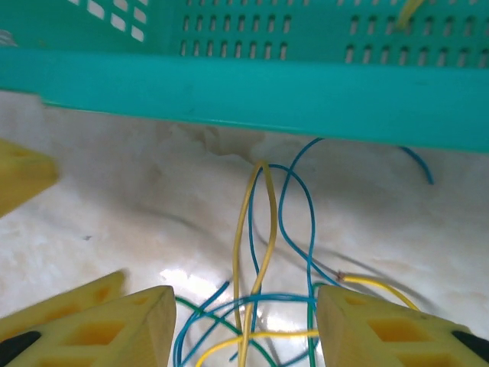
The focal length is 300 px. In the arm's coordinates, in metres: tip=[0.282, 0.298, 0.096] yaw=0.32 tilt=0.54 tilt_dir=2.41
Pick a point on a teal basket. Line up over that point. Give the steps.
Teal basket: pixel (322, 68)
Spot straight below the gripper: (287, 248)
Error right in the picture ≈ 0.025 m
Error up in the picture ≈ 0.061 m
Picture right, in the arm's axes = (cos(yaw), sin(yaw)) = (cos(0.32), sin(0.32)) = (0.949, 0.315)
Picture up, in the arm's axes = (-sin(yaw), cos(yaw)) = (-0.315, 0.949)
Move = error right × picture right + error up × picture up = 0.025 × (0.949, 0.315) + 0.061 × (-0.315, 0.949) = (0.005, 0.066) m
Target = tip + move = (0.282, 0.298) + (0.005, 0.066) = (0.287, 0.364) m
Length of the move = √(0.005² + 0.066²) = 0.066 m
Lined up already (within 0.02 m)? 0.066 ≥ 0.02, so no
